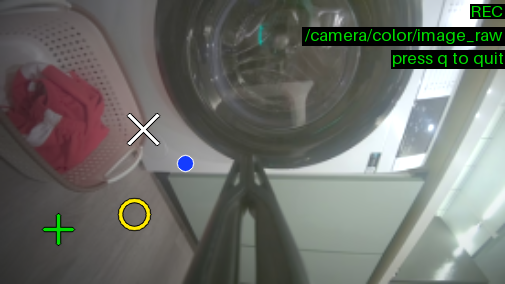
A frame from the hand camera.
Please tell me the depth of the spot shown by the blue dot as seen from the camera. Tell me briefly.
Roughly 60.3 centimeters from the viewpoint.

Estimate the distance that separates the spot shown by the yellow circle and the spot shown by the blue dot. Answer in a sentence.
They're about 25.9 centimeters apart.

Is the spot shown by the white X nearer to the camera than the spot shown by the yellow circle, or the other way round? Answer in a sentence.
Pretty sure it's the spot shown by the white X.

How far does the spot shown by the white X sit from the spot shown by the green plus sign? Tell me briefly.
About 28.9 centimeters apart.

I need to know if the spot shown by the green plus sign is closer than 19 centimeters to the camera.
no

